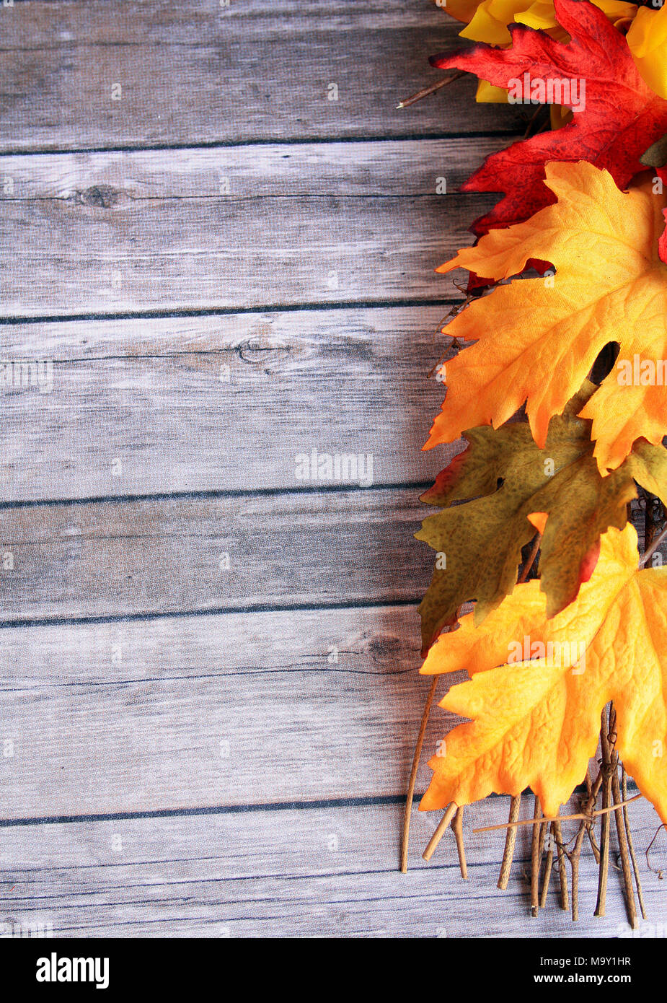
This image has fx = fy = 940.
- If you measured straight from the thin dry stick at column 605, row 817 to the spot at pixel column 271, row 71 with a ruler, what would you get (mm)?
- Approx. 344 millimeters.
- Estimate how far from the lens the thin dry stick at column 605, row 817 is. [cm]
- Approx. 38.0 centimeters.
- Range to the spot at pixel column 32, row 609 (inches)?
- Approx. 15.7 inches.
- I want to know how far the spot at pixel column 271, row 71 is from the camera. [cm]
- Approx. 40.5 centimeters.
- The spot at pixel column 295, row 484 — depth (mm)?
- Approx. 402 millimeters.
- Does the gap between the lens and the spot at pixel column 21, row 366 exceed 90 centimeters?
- No.
